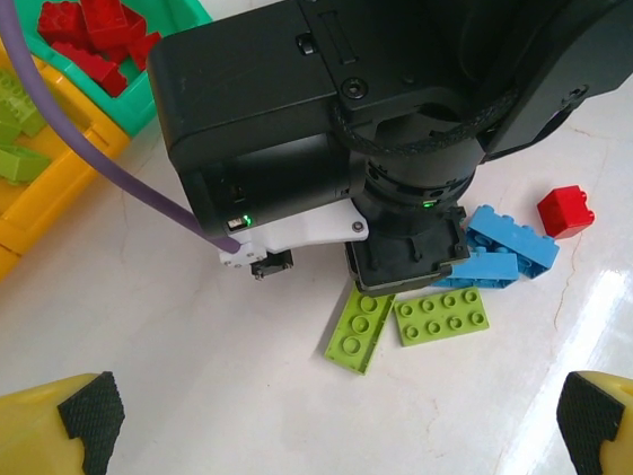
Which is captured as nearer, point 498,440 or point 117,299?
point 498,440

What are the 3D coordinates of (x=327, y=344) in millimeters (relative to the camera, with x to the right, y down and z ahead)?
(8, 78, 325)

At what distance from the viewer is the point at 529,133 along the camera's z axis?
0.409ft

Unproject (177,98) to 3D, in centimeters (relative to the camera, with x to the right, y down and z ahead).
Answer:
(-3.8, -3.8, 12.2)

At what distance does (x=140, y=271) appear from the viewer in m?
0.352

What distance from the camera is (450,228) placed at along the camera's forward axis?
240 mm

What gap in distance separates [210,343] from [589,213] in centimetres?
29.4

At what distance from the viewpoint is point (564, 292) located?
0.328 m

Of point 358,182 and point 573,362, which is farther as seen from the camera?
point 573,362

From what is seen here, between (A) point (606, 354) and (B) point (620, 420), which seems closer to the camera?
(B) point (620, 420)

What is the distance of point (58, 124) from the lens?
0.164m

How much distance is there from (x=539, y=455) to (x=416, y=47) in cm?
29.0

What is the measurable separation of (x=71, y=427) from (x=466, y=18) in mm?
114

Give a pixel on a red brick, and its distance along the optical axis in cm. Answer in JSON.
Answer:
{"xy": [564, 209], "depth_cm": 31.7}

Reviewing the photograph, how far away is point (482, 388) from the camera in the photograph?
310 millimetres

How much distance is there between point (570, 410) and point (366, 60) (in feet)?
0.328

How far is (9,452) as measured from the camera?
6.7cm

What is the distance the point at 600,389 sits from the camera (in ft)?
0.258
